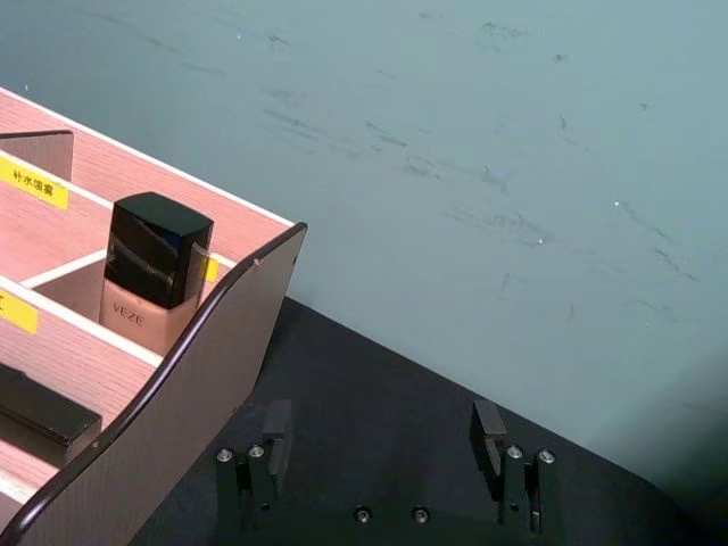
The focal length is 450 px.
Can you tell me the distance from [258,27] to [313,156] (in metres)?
0.118

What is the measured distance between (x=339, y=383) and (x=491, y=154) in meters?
0.226

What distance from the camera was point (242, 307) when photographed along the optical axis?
0.222 m

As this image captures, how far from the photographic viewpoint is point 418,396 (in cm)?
38.6

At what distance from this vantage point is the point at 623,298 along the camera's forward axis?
0.374 m

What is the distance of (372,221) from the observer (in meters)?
0.416

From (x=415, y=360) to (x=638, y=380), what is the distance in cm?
19.9

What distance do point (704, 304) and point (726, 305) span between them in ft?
0.048

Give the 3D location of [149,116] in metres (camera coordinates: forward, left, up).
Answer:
(0.450, 0.214, 0.158)

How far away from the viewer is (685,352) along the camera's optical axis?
0.373 m

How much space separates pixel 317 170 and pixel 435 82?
128 mm

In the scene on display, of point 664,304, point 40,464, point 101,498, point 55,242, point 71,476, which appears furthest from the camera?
point 664,304

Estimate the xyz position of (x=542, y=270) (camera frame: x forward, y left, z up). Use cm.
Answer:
(38.6, -15.6, 0.3)

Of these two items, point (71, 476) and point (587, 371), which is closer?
point (71, 476)

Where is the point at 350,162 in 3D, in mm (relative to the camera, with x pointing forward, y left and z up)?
(404, 9, 100)

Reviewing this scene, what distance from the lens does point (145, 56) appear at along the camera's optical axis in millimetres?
429

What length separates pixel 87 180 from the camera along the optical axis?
11.50 inches

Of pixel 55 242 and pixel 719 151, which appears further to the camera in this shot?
pixel 719 151

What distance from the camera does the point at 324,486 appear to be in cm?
27.7

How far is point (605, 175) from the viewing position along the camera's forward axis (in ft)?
1.139

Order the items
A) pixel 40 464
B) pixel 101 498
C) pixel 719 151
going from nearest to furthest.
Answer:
pixel 101 498 → pixel 40 464 → pixel 719 151

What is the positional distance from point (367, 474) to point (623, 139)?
1.008 feet

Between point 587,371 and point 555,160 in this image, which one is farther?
point 587,371
